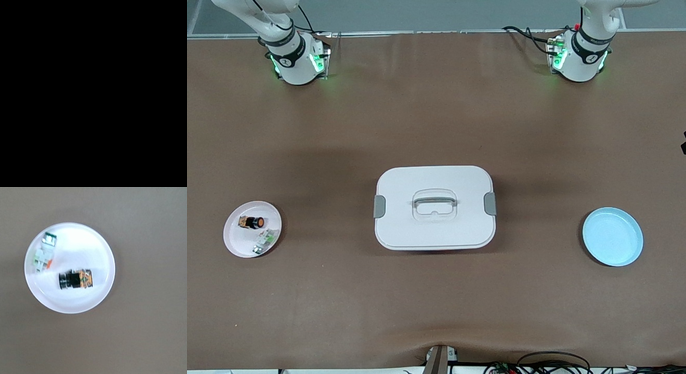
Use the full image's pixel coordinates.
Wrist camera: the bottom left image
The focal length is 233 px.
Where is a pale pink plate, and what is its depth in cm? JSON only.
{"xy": [71, 307], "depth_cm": 50.1}
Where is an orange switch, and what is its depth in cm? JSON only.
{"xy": [76, 280], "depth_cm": 46.7}
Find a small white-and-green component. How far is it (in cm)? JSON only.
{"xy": [44, 256], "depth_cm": 44.7}
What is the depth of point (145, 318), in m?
0.514
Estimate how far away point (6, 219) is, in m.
0.463
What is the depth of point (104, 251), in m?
0.468
